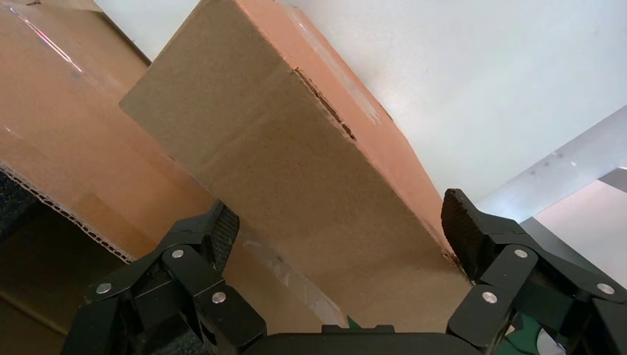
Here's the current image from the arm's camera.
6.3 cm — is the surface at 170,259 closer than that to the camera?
No.
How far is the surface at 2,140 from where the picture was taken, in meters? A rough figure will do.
Close to 0.16 m.
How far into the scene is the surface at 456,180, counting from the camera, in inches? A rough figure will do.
16 in or so.
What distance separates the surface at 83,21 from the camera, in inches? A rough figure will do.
Estimated at 12 in.
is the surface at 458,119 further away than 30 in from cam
No.
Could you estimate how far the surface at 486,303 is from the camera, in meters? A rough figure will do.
Around 0.08 m.
